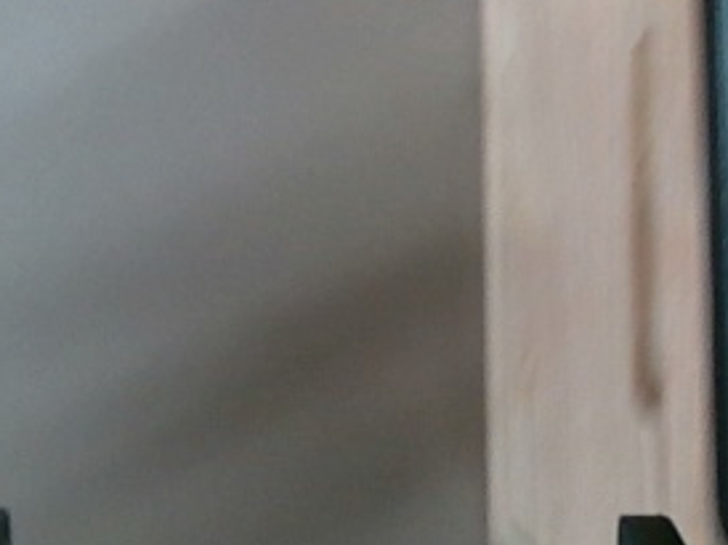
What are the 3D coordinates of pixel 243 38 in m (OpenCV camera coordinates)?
(-0.053, -0.102, 0.440)

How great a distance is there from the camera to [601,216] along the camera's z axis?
0.350 m

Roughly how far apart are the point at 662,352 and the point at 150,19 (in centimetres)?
25.2

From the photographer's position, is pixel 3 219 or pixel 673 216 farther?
pixel 3 219

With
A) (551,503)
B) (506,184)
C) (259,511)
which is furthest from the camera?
(259,511)

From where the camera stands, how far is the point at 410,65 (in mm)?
459

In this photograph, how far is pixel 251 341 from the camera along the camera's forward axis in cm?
46.2

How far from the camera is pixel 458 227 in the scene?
1.561 feet

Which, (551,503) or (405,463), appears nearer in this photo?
(551,503)

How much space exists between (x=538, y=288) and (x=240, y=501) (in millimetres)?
165

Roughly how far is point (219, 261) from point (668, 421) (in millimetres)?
214

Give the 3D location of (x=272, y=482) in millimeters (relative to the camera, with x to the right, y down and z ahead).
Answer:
(-41, 92, 473)

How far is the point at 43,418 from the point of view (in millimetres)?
446

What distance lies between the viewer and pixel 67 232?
1.432 feet

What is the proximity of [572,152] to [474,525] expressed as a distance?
0.206 meters

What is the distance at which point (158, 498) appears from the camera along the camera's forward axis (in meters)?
0.462

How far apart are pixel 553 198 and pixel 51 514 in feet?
0.819

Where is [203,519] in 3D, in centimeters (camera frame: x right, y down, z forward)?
(-7.0, 10.7, 46.8)

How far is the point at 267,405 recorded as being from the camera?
46.7 cm

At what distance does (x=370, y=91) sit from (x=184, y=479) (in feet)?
0.619

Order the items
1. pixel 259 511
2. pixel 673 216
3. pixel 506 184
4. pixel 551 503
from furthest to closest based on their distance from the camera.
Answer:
pixel 259 511
pixel 506 184
pixel 551 503
pixel 673 216

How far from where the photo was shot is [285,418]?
0.470 metres

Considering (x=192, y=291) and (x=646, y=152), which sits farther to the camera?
(x=192, y=291)
